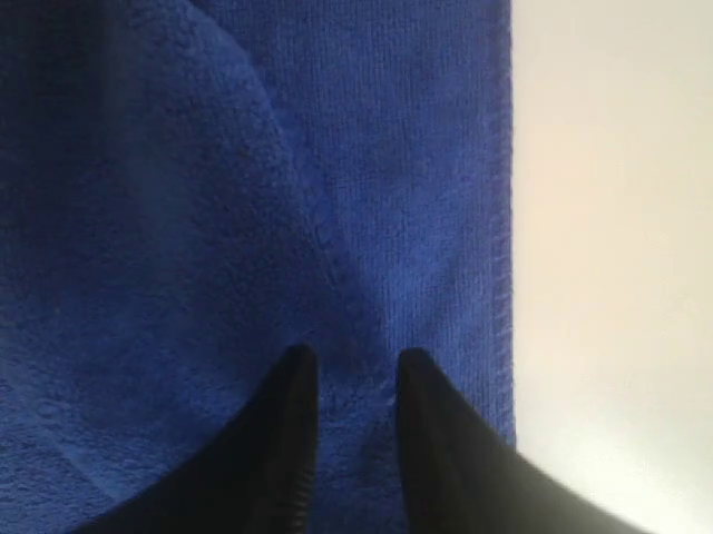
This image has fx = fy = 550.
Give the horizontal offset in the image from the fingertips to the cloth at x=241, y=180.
left by 2.4 cm
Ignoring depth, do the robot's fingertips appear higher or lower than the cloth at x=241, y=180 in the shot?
lower
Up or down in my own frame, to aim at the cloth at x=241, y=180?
up
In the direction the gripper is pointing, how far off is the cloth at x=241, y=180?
around 1.3 cm
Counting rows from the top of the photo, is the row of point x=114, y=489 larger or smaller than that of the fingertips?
larger
